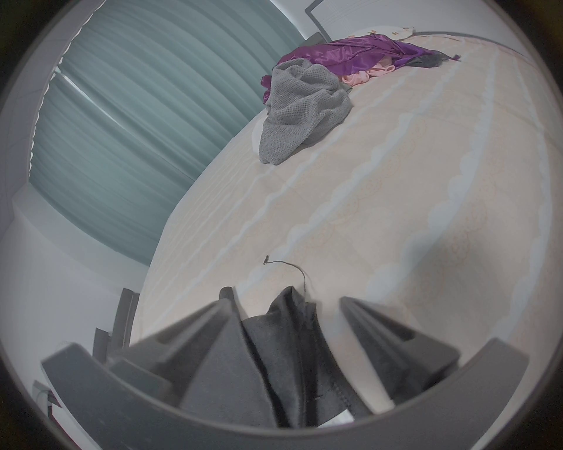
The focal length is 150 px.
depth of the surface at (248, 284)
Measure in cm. approximately 15.0 centimeters
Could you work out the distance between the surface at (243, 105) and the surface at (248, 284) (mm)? approximately 1472 millimeters
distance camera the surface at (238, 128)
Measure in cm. approximately 118.1 centimeters
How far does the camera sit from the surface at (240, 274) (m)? approximately 0.165 meters
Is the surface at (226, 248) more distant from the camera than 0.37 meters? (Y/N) N
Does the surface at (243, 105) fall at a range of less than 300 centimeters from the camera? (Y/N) Y
